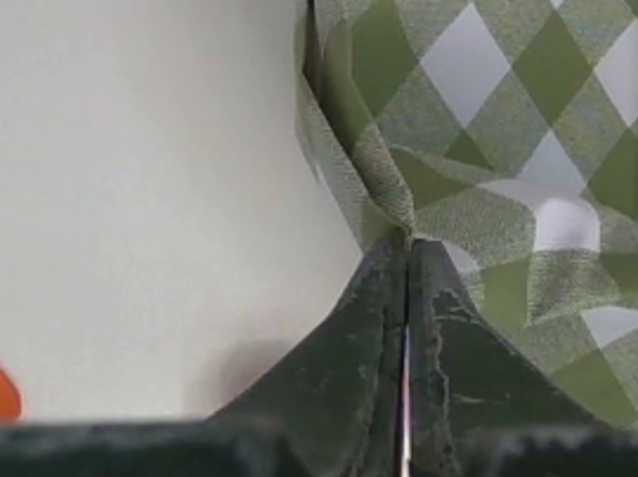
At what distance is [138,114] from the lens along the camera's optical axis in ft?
0.884

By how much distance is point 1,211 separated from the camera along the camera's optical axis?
0.883 feet

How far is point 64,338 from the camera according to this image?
0.281 meters

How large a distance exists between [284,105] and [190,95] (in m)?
0.028

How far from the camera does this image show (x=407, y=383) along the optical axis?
0.300 feet

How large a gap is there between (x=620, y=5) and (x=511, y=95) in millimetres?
50

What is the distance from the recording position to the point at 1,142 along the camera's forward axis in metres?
0.265

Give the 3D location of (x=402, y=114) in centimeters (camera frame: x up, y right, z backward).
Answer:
(3.7, 2.5, -26.8)

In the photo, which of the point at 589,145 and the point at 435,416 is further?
the point at 589,145

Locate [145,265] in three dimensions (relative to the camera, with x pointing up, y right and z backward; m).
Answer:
(-0.007, -0.050, -0.280)

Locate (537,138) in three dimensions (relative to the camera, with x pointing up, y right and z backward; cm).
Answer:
(3.2, 6.9, -28.5)

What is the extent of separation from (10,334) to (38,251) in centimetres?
2.5

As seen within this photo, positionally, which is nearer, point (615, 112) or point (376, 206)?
point (376, 206)

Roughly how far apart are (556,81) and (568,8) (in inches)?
0.95

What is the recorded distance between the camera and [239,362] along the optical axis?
0.293 m

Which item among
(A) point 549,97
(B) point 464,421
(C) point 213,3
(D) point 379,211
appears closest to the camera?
(B) point 464,421

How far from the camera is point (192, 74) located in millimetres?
269

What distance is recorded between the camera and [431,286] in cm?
11.9

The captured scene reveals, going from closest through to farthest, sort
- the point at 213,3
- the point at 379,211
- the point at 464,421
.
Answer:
the point at 464,421 → the point at 379,211 → the point at 213,3

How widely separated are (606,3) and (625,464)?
28.0 cm

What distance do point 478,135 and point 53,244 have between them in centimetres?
12.8

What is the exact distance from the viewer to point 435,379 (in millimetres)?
90

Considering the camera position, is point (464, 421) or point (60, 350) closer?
point (464, 421)
